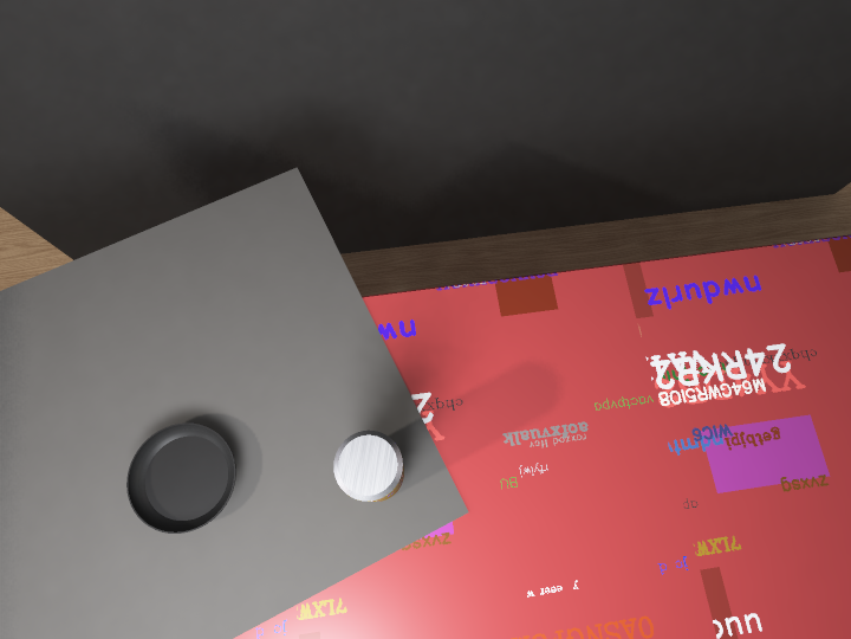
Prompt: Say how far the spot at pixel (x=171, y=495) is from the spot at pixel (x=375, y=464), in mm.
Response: 238

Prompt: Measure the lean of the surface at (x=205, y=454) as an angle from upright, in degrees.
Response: 90

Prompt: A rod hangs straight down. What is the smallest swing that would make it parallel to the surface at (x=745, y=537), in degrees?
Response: 90

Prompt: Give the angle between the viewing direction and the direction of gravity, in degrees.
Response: 17

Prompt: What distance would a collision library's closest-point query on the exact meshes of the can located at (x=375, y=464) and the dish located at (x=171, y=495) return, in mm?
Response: 104

